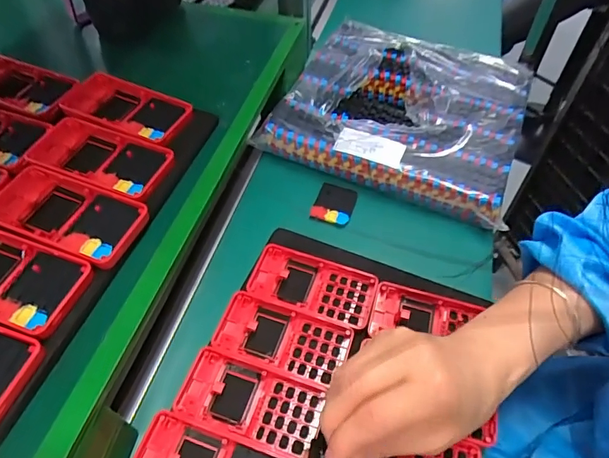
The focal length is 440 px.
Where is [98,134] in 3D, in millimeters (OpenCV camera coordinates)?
(-202, -92, 430)

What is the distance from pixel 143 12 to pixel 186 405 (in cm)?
51.4

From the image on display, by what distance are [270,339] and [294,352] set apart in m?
0.028

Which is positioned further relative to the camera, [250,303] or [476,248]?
[476,248]

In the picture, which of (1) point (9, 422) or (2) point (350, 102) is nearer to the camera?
(1) point (9, 422)

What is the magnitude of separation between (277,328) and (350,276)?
0.302 feet

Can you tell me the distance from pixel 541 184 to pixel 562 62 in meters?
0.798

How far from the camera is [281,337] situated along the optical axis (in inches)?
16.65

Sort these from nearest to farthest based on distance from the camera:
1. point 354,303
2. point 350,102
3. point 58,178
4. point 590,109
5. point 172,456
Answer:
1. point 172,456
2. point 58,178
3. point 354,303
4. point 350,102
5. point 590,109

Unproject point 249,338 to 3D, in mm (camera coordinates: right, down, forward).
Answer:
(-53, 105, 421)

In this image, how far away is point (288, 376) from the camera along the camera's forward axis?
1.277ft

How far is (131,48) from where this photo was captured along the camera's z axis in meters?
0.573

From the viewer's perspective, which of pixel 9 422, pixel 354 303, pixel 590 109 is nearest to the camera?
pixel 9 422

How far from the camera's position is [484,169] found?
50.9 centimetres

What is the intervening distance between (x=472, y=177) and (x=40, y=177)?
1.438 ft

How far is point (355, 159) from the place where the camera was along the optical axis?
52.7cm

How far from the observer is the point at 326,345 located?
0.414m

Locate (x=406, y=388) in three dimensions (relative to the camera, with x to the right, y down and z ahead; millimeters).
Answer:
(59, 92, 254)

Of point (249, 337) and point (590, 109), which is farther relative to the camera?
point (590, 109)

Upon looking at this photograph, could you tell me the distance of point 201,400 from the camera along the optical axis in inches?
15.08

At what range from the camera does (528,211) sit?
1.146 meters

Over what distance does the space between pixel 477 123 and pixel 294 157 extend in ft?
0.768

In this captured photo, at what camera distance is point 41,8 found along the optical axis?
790 millimetres
